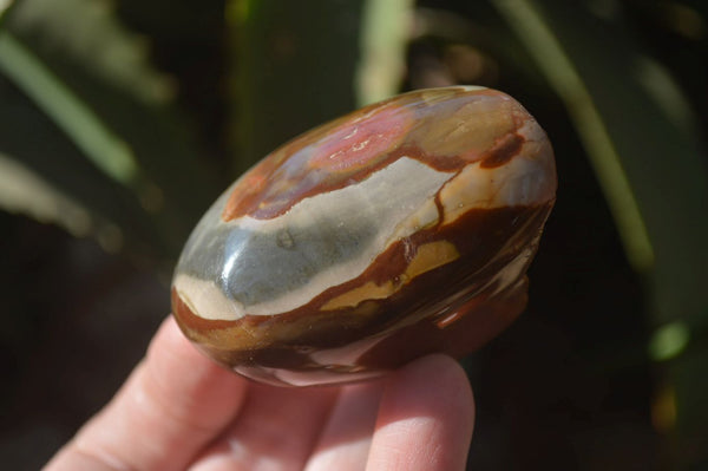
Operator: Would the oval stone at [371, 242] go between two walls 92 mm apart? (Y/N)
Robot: Y
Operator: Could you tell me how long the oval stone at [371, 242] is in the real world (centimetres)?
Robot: 6.6 cm
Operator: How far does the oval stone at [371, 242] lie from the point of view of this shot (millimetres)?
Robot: 194 mm
